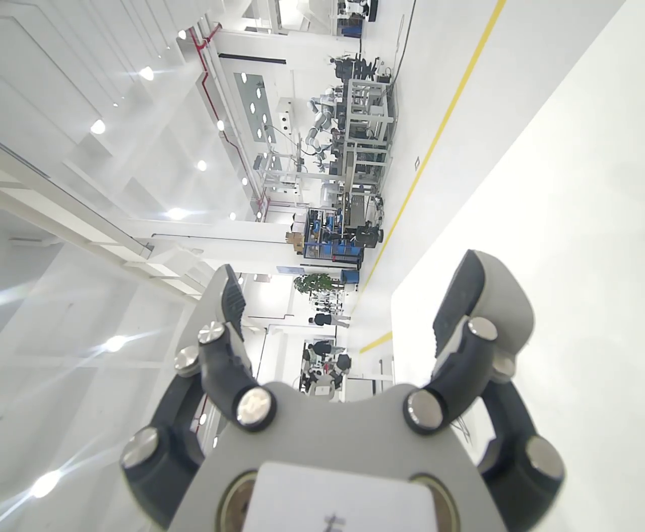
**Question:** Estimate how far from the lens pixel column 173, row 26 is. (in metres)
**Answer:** 3.414 metres

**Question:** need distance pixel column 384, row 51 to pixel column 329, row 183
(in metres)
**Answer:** 2.566 metres

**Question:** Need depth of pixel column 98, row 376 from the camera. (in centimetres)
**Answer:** 345.2 centimetres

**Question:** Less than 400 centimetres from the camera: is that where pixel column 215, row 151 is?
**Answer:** no

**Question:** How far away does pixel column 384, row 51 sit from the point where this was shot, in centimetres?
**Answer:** 404.5 centimetres

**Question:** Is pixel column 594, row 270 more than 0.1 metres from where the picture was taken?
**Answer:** yes

